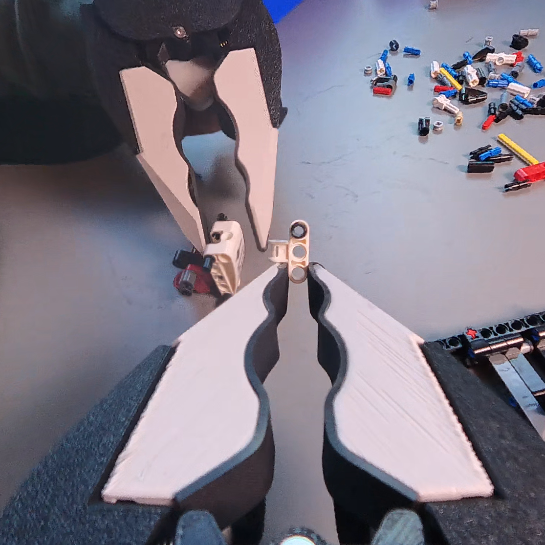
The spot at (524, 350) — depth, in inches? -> 6.9 in
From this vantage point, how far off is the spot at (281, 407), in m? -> 0.186 m
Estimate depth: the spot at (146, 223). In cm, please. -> 29.1 cm
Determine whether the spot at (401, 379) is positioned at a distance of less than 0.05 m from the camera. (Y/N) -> N
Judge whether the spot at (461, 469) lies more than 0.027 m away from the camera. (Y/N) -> Y
